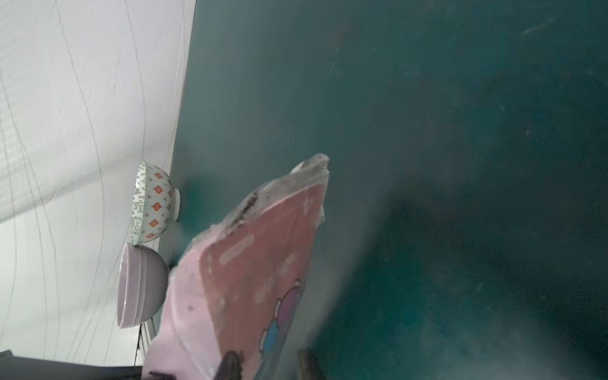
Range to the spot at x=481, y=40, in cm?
about 13.5 cm

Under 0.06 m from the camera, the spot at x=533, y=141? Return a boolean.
false

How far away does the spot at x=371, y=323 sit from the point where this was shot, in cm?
about 15.9 cm

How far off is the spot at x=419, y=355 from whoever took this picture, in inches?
about 5.5 in

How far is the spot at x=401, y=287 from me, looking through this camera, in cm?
about 14.9 cm

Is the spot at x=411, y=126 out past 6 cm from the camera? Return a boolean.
true

